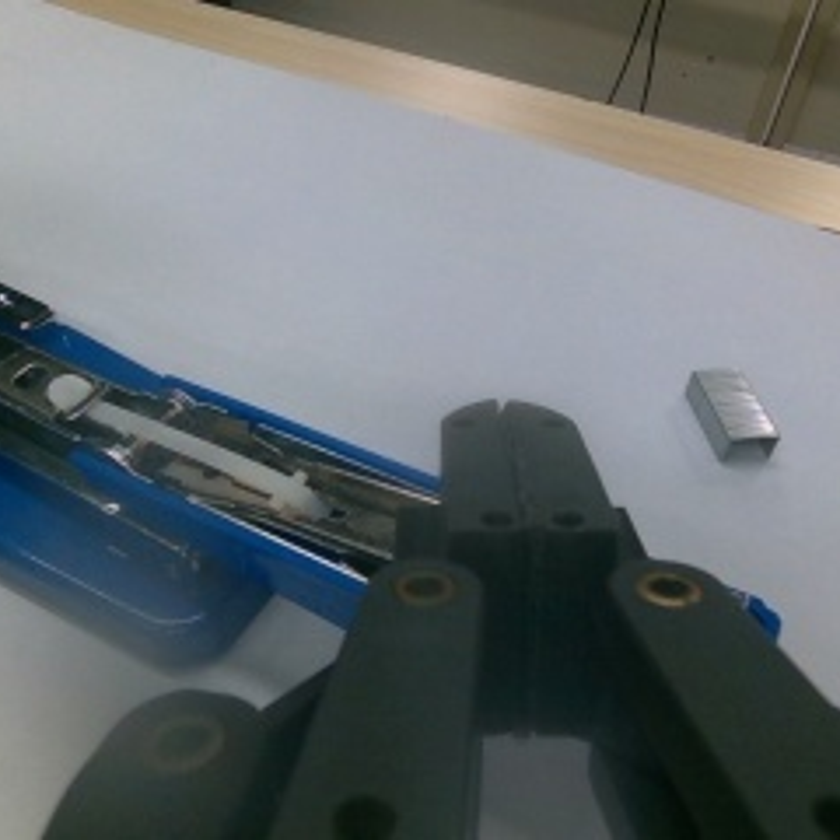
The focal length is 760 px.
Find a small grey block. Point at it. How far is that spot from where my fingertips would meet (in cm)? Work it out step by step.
Where the fingertips would meet: at (496, 463), depth ≈ 11.2 cm
Small grey block: at (733, 418), depth ≈ 17.8 cm
Ahead = object depth − fingertip depth = 17.8 − 11.2 = 6.6 cm
Right of the fingertips ≈ 6.1 cm
Down from the fingertips ≈ -0.7 cm
Straight-line distance = √(ahead² + right² + down²) = √(6.6² + 6.1² + (-0.7)²) = 9.0 cm
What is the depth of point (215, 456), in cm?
13.0
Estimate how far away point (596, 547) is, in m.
0.077
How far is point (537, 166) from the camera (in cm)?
27.4
